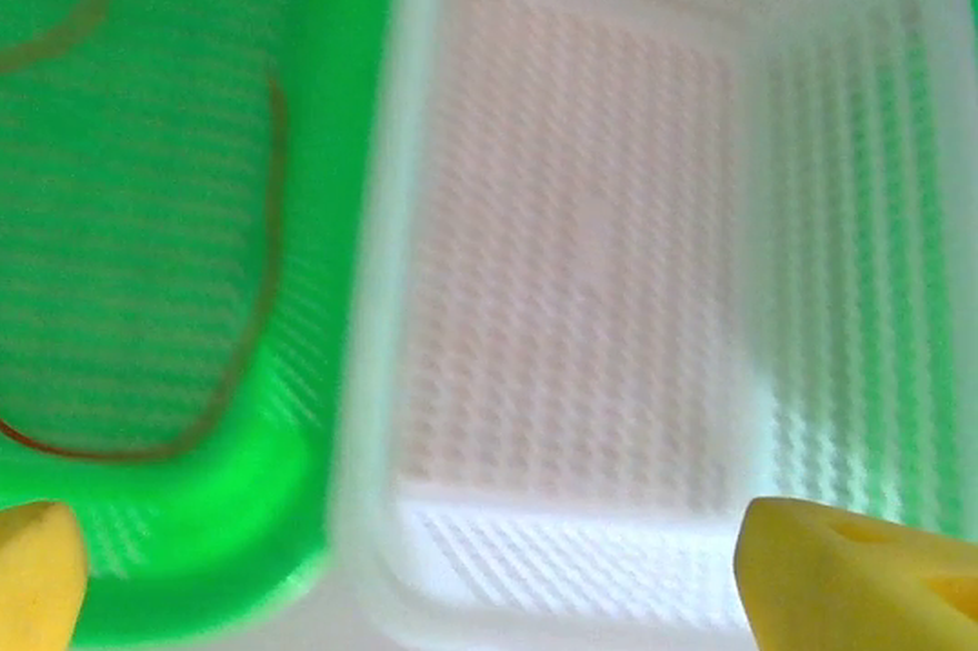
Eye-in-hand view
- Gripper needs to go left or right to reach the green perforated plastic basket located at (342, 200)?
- Left
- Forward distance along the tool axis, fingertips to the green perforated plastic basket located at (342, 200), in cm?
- 17.1 centimetres
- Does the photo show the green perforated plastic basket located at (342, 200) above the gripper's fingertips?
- Yes
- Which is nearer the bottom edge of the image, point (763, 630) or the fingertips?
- Point (763, 630)
